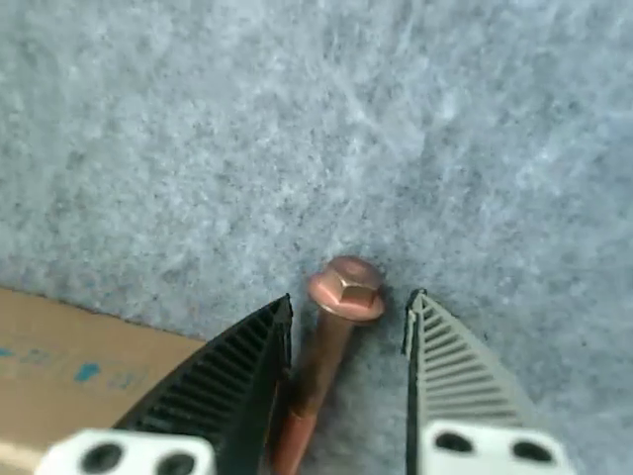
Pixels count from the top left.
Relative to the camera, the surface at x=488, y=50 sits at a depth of 10.0 cm.
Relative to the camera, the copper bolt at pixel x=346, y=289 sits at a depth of 10.4 cm.
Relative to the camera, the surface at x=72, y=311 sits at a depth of 13.1 cm.
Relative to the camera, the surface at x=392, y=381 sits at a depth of 13.0 cm.
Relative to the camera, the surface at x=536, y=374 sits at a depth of 12.3 cm.
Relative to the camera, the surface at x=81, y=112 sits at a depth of 11.6 cm.
